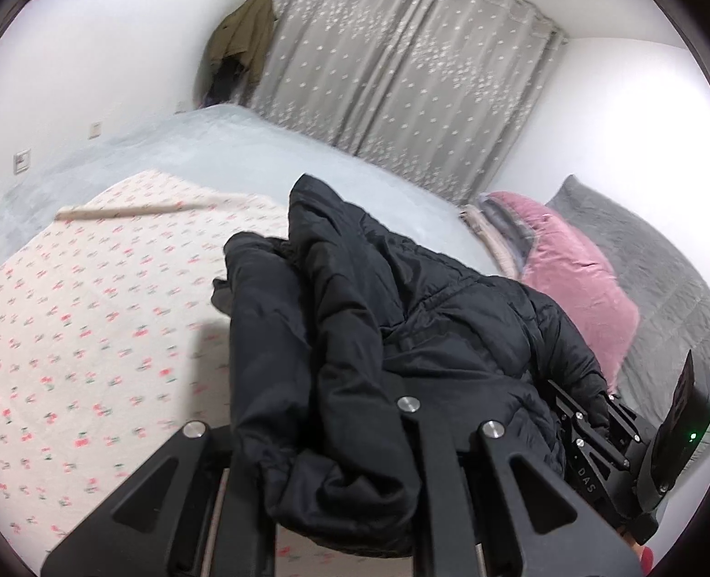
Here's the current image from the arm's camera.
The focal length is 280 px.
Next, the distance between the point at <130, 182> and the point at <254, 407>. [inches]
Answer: 23.4 inches
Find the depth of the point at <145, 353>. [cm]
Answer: 22.8 centimetres
